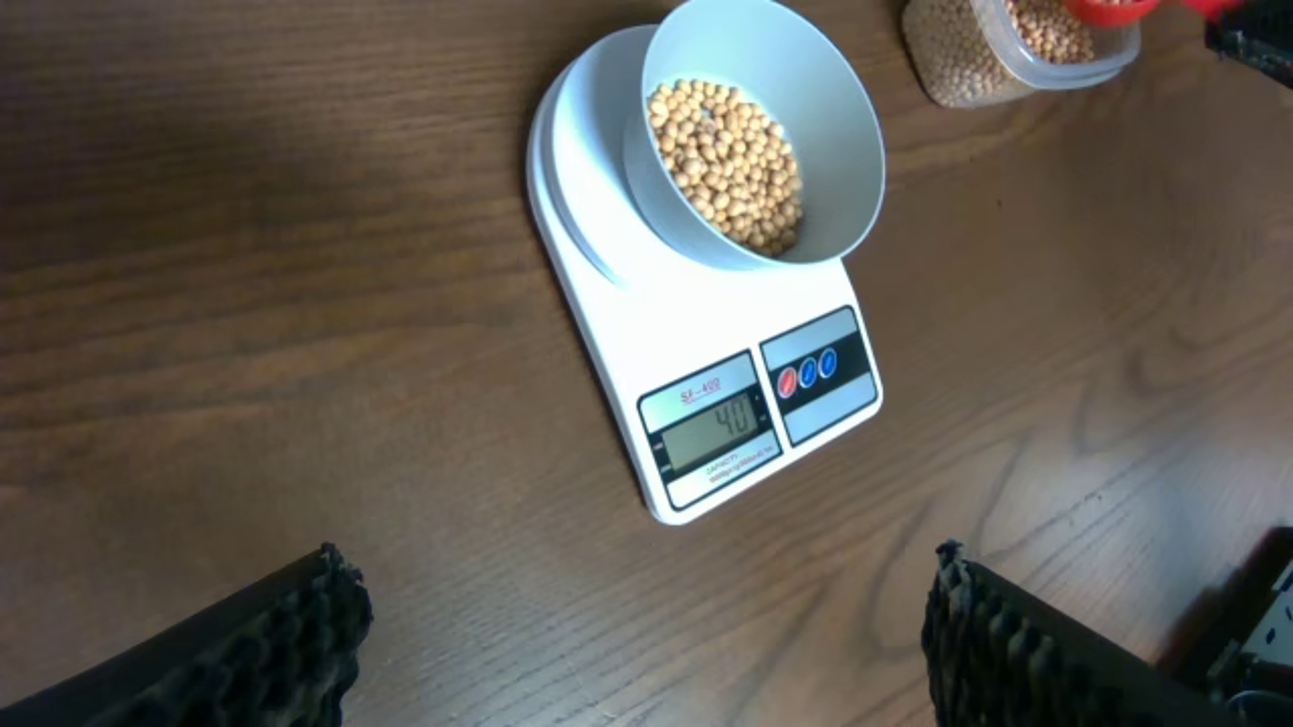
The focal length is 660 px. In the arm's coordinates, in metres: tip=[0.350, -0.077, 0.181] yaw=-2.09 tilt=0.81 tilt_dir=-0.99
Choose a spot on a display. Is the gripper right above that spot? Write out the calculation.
Display: pixel (720, 425)
Going straight down, the gripper lands at: (439, 551)
Offset right in the picture: about 0.120 m
Offset up in the picture: about 0.058 m
Picture right, in the arm's axes = (cos(yaw), sin(yaw)) = (cos(-2.09), sin(-2.09)) = (-0.496, -0.868)
Picture up, in the arm's axes = (-sin(yaw), cos(yaw)) = (0.868, -0.496)
Move = offset right * picture right + offset up * picture up = 0.120 * (-0.496, -0.868) + 0.058 * (0.868, -0.496) = (-0.009, -0.133) m
Target = tip + move = (0.350, -0.077) + (-0.009, -0.133) = (0.341, -0.210) m
Distance to move = sqrt((-0.009)^2 + (-0.133)^2) = 0.133 m
Lined up (within 0.02 m)? 0.133 >= 0.02, so no
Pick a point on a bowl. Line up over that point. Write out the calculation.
Bowl: pixel (738, 43)
Going straight down, the gripper lands at: (439, 551)
Offset right in the picture: about 0.099 m
Offset up in the picture: about 0.225 m
Picture right, in the arm's axes = (cos(yaw), sin(yaw)) = (cos(-2.09), sin(-2.09)) = (-0.496, -0.868)
Picture up, in the arm's axes = (-sin(yaw), cos(yaw)) = (0.868, -0.496)
Move = offset right * picture right + offset up * picture up = 0.099 * (-0.496, -0.868) + 0.225 * (0.868, -0.496) = (0.146, -0.198) m
Target = tip + move = (0.350, -0.077) + (0.146, -0.198) = (0.496, -0.275) m
Distance to move = sqrt(0.146^2 + (-0.198)^2) = 0.246 m
Lined up already (within 0.02 m)? 0.246 >= 0.02, so no
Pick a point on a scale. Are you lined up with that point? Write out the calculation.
Scale: pixel (734, 362)
Going straight down, the gripper lands at: (439, 551)
Offset right in the picture: about 0.125 m
Offset up in the picture: about 0.089 m
Picture right, in the arm's axes = (cos(yaw), sin(yaw)) = (cos(-2.09), sin(-2.09)) = (-0.496, -0.868)
Picture up, in the arm's axes = (-sin(yaw), cos(yaw)) = (0.868, -0.496)
Move = offset right * picture right + offset up * picture up = 0.125 * (-0.496, -0.868) + 0.089 * (0.868, -0.496) = (0.015, -0.153) m
Target = tip + move = (0.350, -0.077) + (0.015, -0.153) = (0.365, -0.230) m
Distance to move = sqrt(0.015^2 + (-0.153)^2) = 0.154 m
Lined up (within 0.02 m)? 0.154 >= 0.02, so no
